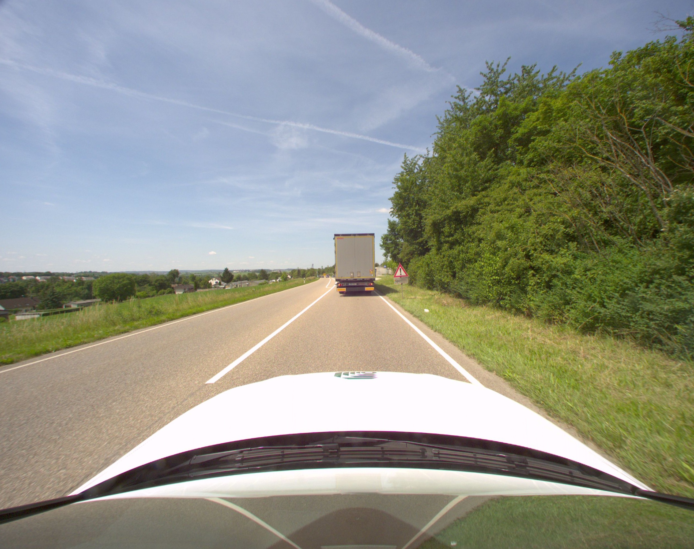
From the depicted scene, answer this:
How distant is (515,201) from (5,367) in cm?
1367

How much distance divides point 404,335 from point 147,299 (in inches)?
504

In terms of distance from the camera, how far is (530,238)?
742 centimetres

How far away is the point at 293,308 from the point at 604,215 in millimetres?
10767

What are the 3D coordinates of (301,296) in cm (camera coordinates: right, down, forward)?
(-358, 162, 1830)

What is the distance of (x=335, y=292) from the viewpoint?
64.9 ft

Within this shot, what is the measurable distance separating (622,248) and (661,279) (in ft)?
4.33

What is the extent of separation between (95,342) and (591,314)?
39.4 feet

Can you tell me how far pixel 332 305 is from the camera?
1197 cm

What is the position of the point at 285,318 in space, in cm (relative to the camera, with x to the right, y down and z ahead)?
(-228, 154, 890)

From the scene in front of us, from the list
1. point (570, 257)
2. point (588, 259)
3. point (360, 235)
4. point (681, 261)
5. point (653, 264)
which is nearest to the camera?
point (681, 261)

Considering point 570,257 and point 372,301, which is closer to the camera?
point 570,257

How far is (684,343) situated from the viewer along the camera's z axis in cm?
392

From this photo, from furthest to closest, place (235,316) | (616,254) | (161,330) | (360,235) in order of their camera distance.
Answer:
1. (360,235)
2. (235,316)
3. (161,330)
4. (616,254)

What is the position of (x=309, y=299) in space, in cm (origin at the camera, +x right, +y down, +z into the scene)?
(-250, 154, 1525)

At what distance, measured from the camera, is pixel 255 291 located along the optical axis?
2485cm

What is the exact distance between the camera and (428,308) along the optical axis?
32.1ft

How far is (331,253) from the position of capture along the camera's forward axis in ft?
52.7

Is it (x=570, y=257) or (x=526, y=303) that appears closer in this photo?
(x=570, y=257)

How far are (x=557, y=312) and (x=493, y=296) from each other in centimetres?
265

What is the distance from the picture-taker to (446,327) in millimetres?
6490

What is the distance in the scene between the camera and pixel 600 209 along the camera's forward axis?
6.80 metres
